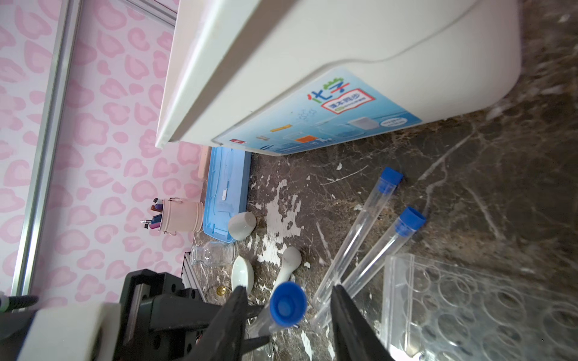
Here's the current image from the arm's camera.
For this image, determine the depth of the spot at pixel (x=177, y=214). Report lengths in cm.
Looks like 60.8 cm.

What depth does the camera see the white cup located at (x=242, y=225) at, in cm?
Approximately 34.8 cm.

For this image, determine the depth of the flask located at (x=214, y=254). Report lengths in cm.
That's 45.9 cm.

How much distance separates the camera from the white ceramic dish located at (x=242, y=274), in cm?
Looks like 35.2 cm.

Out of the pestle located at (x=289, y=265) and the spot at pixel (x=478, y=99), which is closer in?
The spot at pixel (x=478, y=99) is nearer the lens.

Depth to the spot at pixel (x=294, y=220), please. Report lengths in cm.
Somewhere near 28.4 cm.

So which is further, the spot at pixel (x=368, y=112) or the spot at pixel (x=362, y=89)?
The spot at pixel (x=368, y=112) sits farther back.

